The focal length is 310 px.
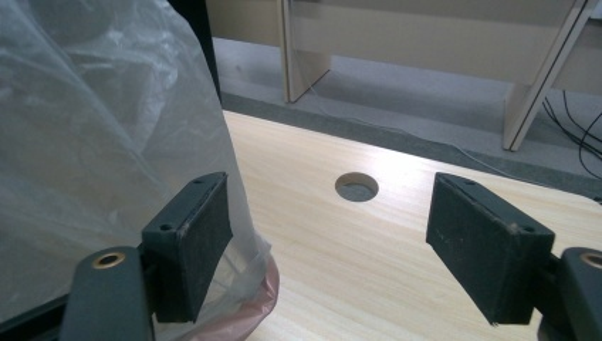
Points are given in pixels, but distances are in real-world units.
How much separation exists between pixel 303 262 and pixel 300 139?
190 millimetres

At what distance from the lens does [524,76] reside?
1.252 m

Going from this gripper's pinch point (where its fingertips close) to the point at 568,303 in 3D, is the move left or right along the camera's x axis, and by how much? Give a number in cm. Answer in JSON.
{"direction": "right", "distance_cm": 4.0}

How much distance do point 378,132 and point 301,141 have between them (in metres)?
1.230

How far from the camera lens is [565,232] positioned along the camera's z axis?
297 mm

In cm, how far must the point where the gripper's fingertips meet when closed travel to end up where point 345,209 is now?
22.2

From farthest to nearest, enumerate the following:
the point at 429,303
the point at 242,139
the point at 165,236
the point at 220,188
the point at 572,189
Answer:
1. the point at 572,189
2. the point at 242,139
3. the point at 429,303
4. the point at 220,188
5. the point at 165,236

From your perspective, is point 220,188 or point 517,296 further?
point 220,188

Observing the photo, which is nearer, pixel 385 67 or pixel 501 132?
pixel 501 132

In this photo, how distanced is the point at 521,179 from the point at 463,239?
58.87 inches

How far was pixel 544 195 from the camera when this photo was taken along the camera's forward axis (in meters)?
0.334

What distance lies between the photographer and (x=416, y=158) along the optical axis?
38.6 centimetres

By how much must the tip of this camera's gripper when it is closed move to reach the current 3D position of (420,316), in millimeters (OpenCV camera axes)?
(86, 108, 129)

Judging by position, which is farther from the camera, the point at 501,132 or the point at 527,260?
the point at 501,132

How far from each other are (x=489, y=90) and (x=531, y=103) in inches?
25.98

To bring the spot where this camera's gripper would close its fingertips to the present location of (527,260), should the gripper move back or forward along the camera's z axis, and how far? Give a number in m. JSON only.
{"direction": "back", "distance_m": 0.047}

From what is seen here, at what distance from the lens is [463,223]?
8.3 centimetres

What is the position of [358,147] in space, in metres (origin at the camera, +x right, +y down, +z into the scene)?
(0.076, -0.031, 0.407)

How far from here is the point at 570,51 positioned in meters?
1.124

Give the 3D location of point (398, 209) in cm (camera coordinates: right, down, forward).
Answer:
(10.3, 4.1, 32.5)

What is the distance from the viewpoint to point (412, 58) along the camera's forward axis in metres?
1.397

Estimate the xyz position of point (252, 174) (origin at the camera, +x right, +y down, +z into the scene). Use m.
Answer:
(-0.059, 0.004, 0.376)

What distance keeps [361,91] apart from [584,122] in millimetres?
1134

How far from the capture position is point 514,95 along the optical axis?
1.539 m

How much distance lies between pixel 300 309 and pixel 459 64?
140.0cm

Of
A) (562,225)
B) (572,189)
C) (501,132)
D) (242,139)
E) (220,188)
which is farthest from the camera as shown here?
(501,132)

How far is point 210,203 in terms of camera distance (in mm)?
83
